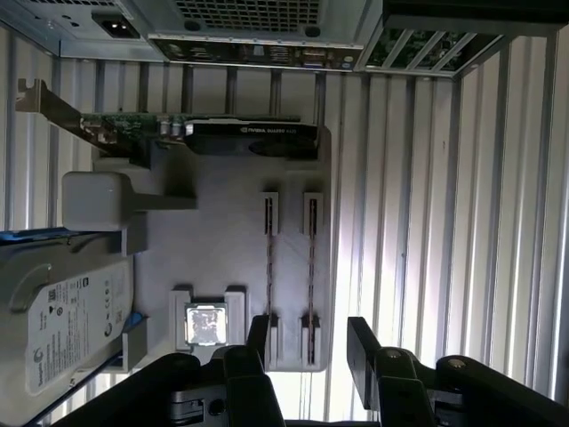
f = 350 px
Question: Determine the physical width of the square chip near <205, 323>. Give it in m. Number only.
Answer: 0.03

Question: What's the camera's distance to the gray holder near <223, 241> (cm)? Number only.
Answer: 30

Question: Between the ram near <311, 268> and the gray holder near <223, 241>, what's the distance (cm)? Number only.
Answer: 8

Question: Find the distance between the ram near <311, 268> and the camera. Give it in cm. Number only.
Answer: 30

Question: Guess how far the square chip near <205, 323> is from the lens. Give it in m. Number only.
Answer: 0.30

